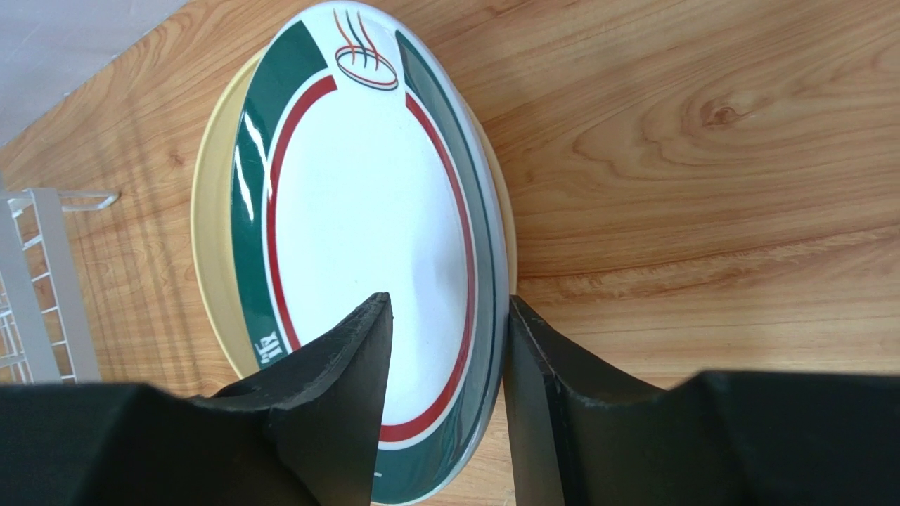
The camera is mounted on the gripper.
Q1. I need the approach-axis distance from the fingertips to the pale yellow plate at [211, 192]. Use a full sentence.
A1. Depth-wise, along the approach, the pale yellow plate at [211, 192] lies in front of the fingers by 9.1 centimeters.

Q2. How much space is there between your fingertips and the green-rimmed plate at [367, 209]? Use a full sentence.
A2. The separation between the fingertips and the green-rimmed plate at [367, 209] measures 7.0 centimeters.

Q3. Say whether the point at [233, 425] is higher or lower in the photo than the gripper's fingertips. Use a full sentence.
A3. The point at [233, 425] is lower in the photo.

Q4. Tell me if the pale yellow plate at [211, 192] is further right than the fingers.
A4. no

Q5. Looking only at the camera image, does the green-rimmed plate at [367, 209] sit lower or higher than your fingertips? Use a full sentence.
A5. In the camera image, the green-rimmed plate at [367, 209] appears higher than the fingertips.

